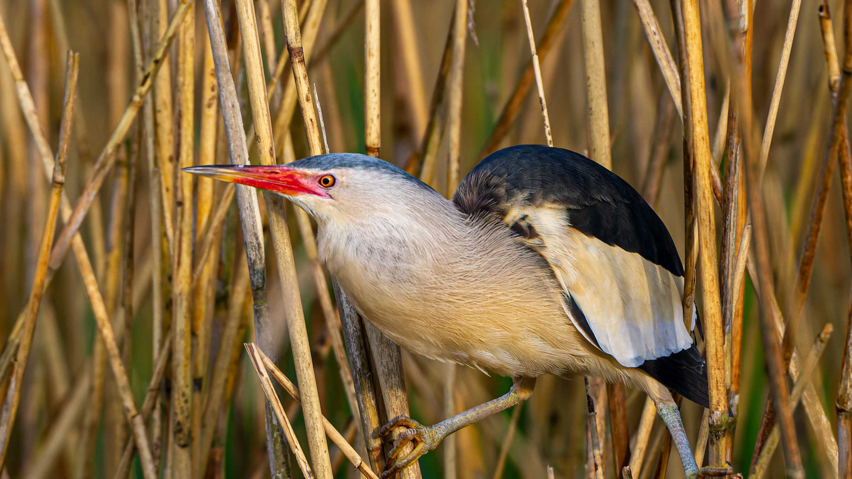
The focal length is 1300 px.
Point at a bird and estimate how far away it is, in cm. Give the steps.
Location: (506, 279)
Endpoints: (185, 169), (702, 361)
Size in the image = √((702 − 185)² + (361 − 169)²) = 552 px
Physical size ≈ 28.0 cm
Depth = focal length × physical size ÷ size in the image = 1300 × 28.0 ÷ 552 = 65.9 cm
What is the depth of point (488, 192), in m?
0.68
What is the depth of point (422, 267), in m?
0.63
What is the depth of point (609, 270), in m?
0.67
